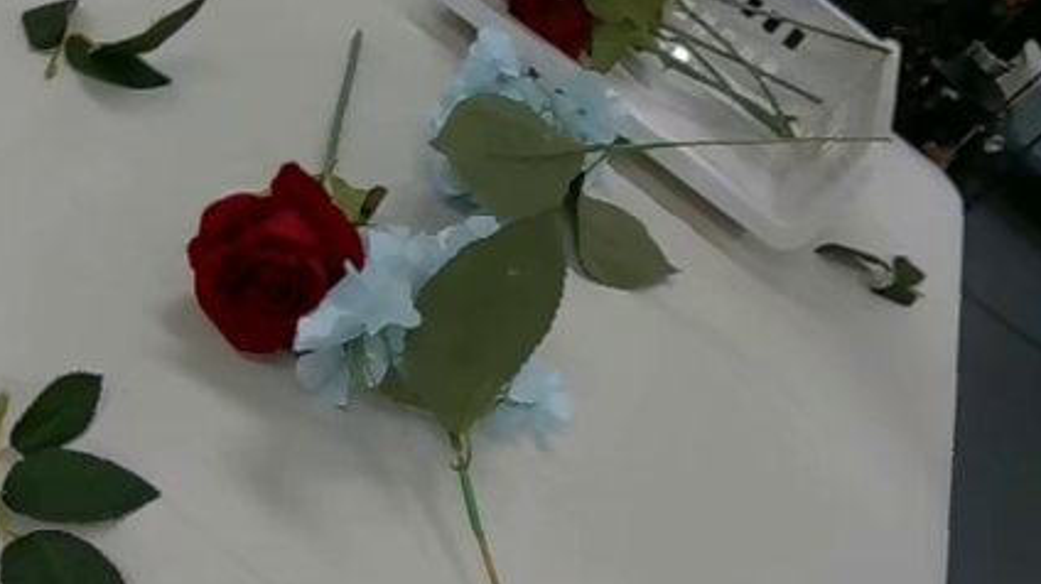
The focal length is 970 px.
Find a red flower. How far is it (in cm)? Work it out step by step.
Location: (273, 251)
Edges: (204, 313), (338, 209)
Span in the image = √((338 − 204)² + (313 − 209)²) = 170 px
True span ≈ 8.0 cm
Depth = focal length × true span ÷ span in the image = 970 × 8.0 ÷ 170 = 45.6 cm
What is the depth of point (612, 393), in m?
0.586
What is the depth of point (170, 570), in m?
0.392
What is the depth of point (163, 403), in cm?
43.7
